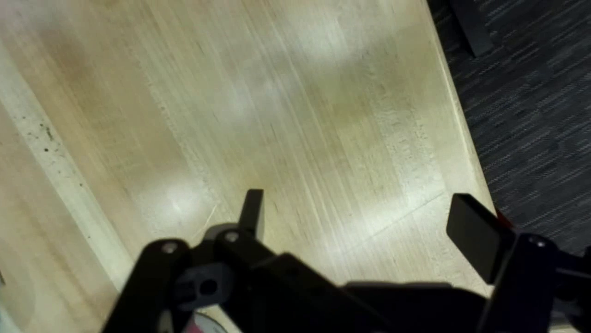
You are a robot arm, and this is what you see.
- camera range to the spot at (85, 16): 0.22 m.
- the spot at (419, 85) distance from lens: 0.21 m.
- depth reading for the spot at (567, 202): 1.20 m.
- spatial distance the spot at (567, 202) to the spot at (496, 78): 0.52 m.
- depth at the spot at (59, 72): 0.23 m.
